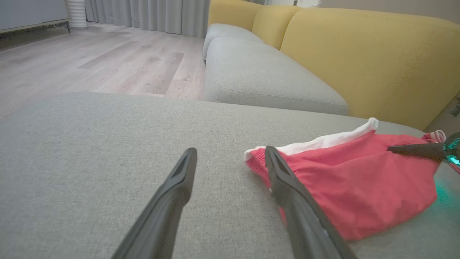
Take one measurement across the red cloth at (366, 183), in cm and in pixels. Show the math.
True size ≈ 12.3 cm
Edges: (355, 139), (378, 232)
Size in pixels = sqrt((378 - 355)^2 + (232 - 139)^2) = 96 px
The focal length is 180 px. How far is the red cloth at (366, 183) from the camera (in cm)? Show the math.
Distance from the camera = focal length * true size / size in pixels = 180 * 12.3 / 96 = 23.1 cm
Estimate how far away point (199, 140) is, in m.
0.27
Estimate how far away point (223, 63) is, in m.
0.79
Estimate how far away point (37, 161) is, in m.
0.20
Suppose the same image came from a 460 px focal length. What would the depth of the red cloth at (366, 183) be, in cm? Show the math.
Distance from the camera = focal length * true size / size in pixels = 460 * 12.3 / 96 = 58.9 cm
